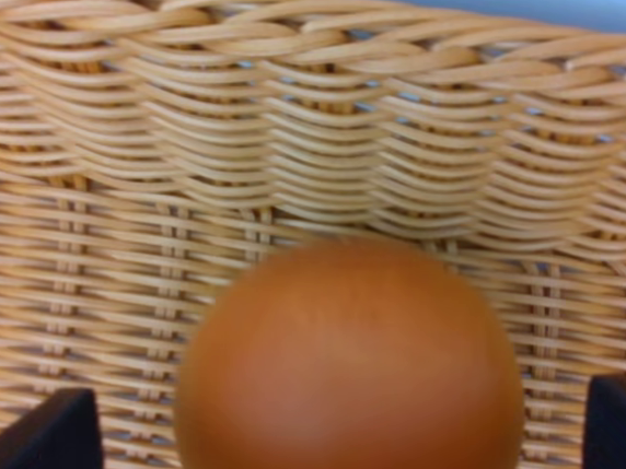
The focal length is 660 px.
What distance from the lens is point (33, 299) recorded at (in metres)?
0.171

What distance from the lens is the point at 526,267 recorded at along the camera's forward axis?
0.556ft

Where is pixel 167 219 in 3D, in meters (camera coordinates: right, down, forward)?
(-0.037, -0.004, 0.168)

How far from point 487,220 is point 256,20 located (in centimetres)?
7.3

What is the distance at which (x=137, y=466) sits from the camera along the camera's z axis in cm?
17.2

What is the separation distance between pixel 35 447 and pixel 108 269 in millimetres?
78

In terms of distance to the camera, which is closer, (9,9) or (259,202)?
(9,9)

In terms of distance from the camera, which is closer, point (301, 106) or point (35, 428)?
point (35, 428)

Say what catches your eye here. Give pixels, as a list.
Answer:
- round peach fruit (348, 376)

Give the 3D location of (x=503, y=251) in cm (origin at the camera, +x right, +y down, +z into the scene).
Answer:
(4.8, 0.4, 16.7)

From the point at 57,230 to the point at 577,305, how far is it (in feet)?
0.441

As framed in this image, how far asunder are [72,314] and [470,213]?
10.4 centimetres

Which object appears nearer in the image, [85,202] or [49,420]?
[49,420]

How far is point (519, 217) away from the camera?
0.523 feet

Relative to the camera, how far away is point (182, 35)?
0.129 meters

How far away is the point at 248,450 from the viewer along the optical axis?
12.6cm

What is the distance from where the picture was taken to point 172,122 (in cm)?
14.7

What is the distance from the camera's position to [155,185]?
0.538 feet
